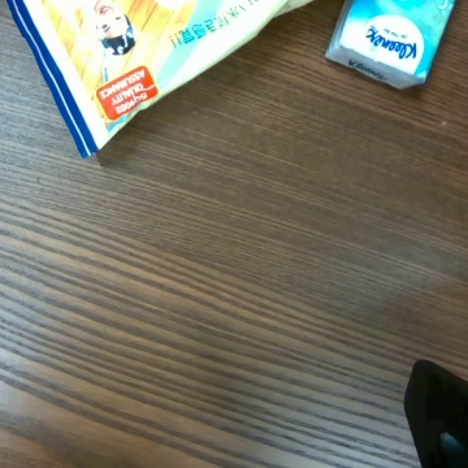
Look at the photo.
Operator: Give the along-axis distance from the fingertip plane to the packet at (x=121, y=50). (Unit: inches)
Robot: 5.9 in
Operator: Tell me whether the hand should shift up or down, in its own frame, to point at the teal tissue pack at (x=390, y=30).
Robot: up
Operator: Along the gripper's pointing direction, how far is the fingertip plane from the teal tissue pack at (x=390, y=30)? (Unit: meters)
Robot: 0.175 m
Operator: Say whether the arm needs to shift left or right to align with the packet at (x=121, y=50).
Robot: left
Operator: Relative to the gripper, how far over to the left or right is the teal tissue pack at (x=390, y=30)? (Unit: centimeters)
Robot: 10.3 cm to the right
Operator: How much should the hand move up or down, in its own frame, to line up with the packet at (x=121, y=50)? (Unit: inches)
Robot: 2.5 in up
